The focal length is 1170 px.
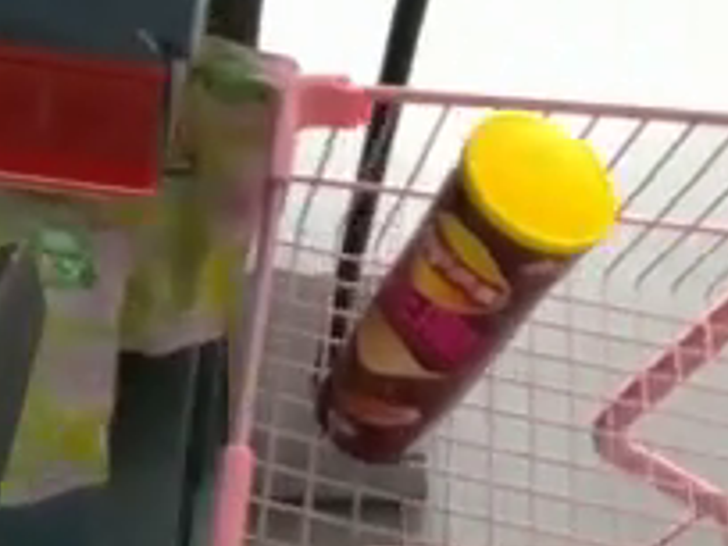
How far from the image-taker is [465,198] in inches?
18.93

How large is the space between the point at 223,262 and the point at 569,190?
0.28m

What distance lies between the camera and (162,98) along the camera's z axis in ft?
1.06

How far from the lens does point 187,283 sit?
28.14 inches

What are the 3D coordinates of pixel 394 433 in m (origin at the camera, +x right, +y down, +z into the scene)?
(0.017, 0.083, 0.600)

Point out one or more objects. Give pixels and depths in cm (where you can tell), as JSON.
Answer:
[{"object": "maroon yellow-lidded can", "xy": [465, 280], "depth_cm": 50.2}, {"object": "pink wire cart", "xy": [690, 540]}]

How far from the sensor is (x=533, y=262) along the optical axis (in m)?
0.48

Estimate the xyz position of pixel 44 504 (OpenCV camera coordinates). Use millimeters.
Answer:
(-182, 135, 681)

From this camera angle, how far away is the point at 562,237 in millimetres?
473

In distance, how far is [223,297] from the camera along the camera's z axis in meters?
0.73

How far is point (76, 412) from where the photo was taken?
0.63 metres

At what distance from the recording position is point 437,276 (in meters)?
0.51
